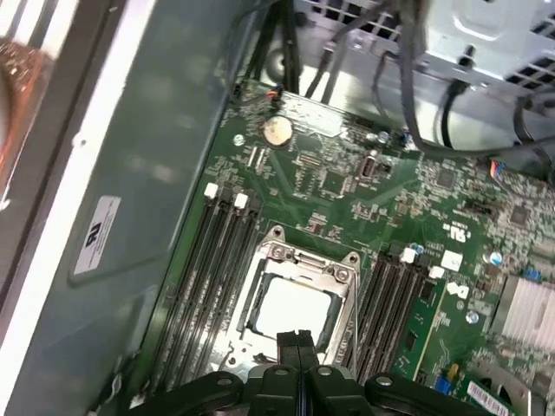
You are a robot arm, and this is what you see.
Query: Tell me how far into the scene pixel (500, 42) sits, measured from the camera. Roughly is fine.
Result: 160 mm
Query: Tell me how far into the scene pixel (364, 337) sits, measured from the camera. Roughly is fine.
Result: 235 mm
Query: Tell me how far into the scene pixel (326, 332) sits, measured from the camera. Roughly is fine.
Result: 234 mm
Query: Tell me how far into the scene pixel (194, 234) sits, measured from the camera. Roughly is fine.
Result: 239 mm
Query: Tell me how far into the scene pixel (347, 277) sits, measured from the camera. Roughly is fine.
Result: 233 mm
